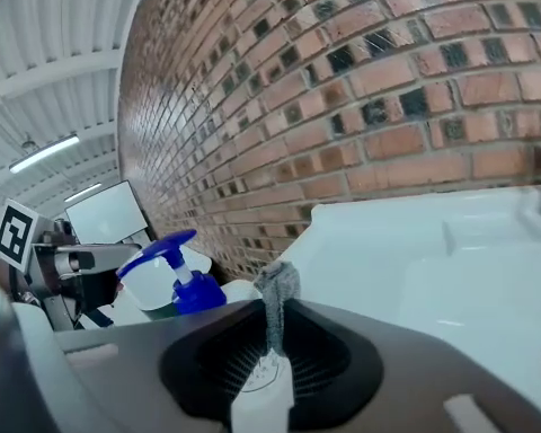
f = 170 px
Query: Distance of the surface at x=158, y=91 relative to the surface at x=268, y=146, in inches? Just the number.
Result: 31.3
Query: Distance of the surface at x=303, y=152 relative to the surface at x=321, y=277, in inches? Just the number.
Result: 10.9
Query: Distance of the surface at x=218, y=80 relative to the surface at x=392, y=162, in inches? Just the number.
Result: 20.9
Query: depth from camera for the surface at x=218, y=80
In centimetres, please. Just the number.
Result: 43.4
